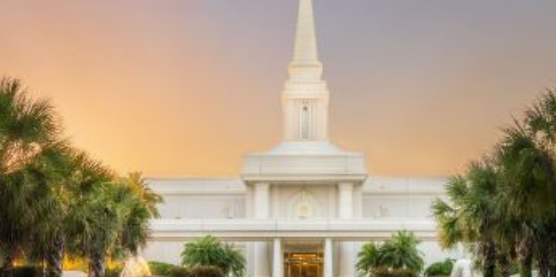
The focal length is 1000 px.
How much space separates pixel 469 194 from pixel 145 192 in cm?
3165

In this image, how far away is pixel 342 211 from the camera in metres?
75.2

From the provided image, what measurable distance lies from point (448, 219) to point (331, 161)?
3792 cm

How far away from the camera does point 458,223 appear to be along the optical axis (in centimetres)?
3615

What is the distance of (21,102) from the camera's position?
910 inches

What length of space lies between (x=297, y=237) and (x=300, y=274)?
6.69m

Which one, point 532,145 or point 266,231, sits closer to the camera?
point 532,145

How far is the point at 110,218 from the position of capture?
35.2 meters

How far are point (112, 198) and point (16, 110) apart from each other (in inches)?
536

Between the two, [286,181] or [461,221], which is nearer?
[461,221]

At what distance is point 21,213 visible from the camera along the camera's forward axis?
2355 centimetres

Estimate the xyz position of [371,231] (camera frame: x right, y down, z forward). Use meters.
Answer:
(6.06, 6.00, 64.98)

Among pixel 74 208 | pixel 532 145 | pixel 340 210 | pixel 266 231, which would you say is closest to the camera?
pixel 532 145

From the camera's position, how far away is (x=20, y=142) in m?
23.4

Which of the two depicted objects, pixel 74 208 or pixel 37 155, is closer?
pixel 37 155

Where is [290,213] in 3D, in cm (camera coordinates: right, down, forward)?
(100, 574, 7704)

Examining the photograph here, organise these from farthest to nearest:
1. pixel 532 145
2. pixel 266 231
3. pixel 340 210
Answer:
pixel 340 210 > pixel 266 231 > pixel 532 145

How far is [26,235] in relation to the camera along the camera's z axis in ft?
88.5

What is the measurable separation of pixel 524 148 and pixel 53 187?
11.3 metres

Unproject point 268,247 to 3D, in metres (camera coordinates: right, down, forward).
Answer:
(-0.68, 7.70, 71.15)

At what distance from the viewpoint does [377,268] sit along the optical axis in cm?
5165

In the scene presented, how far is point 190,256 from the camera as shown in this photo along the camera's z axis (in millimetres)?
57149

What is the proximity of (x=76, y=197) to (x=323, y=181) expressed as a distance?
146ft
